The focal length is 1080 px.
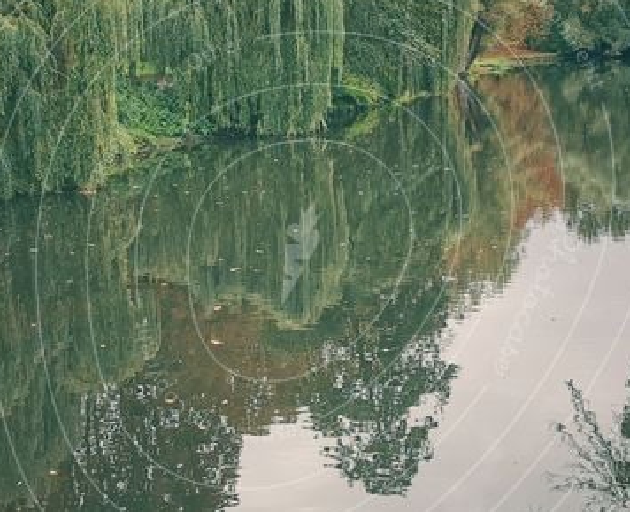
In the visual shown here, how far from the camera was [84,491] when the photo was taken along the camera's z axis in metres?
9.10

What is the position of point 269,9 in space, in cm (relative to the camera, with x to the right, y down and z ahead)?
(-119, -645, 2859)

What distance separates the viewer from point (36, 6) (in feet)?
70.1

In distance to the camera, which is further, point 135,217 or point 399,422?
point 135,217

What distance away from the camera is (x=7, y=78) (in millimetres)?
20360

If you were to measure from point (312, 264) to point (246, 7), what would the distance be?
1363cm

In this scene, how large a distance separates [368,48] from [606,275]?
21915 millimetres

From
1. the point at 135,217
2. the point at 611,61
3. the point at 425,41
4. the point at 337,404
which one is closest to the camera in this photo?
the point at 337,404

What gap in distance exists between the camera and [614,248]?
1733 centimetres

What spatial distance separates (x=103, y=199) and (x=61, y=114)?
77.0 inches

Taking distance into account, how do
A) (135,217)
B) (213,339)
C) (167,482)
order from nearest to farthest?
(167,482) < (213,339) < (135,217)

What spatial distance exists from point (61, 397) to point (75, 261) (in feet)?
20.0

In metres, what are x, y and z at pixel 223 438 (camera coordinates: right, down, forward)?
(-0.87, 1.74, 10.20)

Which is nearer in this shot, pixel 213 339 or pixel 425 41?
pixel 213 339

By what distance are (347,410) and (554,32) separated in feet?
177

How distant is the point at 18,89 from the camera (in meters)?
20.7

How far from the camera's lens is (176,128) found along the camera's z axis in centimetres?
3154

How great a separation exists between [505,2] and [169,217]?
109ft

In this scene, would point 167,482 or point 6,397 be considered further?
point 6,397

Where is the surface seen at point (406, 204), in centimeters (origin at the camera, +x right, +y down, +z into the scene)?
(183, -102, 2178)

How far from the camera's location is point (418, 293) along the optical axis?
49.1ft

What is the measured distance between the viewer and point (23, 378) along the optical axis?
11.9 metres

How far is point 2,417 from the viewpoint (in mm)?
10807
